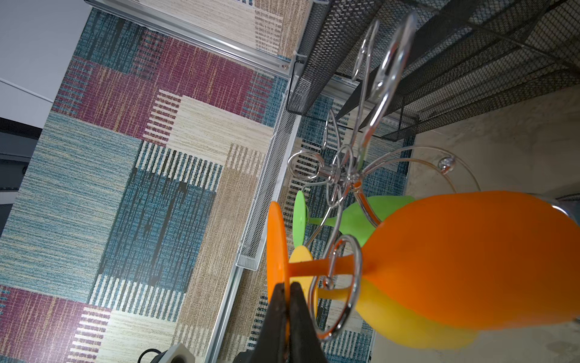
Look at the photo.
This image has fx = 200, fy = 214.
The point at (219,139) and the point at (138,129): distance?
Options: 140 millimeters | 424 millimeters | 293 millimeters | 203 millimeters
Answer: 203 millimeters
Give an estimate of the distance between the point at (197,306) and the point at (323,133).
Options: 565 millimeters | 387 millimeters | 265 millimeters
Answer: 565 millimeters
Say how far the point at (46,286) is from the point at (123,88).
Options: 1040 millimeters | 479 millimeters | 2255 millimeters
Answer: 479 millimeters
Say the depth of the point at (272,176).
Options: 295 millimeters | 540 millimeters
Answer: 540 millimeters
